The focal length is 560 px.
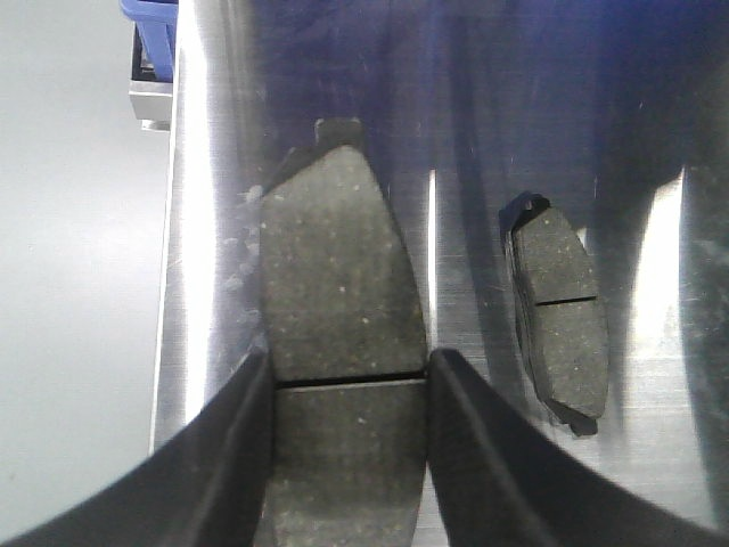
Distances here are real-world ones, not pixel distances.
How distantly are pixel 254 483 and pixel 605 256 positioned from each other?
24.6 centimetres

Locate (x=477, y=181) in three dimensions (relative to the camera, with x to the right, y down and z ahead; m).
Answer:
(0.066, -0.037, 0.302)

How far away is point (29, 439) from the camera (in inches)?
39.47

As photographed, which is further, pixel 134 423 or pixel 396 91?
pixel 134 423

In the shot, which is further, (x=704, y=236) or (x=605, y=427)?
(x=704, y=236)

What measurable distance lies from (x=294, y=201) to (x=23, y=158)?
4.111 ft

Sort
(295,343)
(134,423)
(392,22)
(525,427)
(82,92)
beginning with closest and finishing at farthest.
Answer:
(525,427)
(295,343)
(392,22)
(134,423)
(82,92)

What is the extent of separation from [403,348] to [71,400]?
1073 mm

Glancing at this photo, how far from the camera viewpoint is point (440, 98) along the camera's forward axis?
316 mm

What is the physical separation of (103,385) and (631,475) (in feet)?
3.222

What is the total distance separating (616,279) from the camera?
0.950ft

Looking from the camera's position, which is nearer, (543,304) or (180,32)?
(543,304)

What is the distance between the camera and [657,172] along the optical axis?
310mm

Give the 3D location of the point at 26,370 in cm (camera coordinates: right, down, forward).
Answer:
(-59.7, 21.7, 103.9)

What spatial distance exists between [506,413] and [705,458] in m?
0.233

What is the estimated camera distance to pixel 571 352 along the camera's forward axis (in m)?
0.269

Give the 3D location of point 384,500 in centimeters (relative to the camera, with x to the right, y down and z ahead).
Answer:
(0.6, 5.2, 11.8)

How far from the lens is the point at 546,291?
27.8 centimetres

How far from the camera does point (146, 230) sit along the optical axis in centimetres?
110.8

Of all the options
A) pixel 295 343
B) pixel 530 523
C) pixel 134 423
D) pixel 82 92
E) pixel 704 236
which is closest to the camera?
pixel 530 523

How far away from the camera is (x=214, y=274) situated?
28.1 centimetres

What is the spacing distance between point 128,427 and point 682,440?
0.961 meters

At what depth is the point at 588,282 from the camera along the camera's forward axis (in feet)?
0.916
